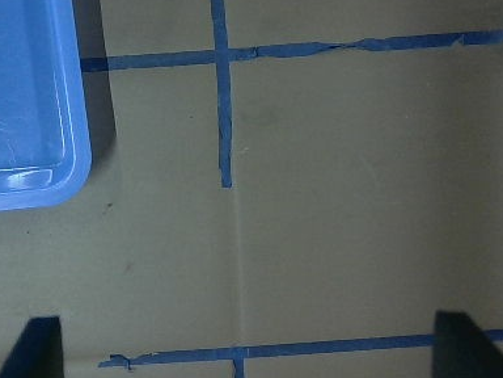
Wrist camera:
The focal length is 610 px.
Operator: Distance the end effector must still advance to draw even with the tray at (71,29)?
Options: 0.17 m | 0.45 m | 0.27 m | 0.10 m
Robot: 0.27 m
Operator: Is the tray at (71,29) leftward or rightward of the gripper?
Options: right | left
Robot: left
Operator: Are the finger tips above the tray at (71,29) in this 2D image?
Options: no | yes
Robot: no
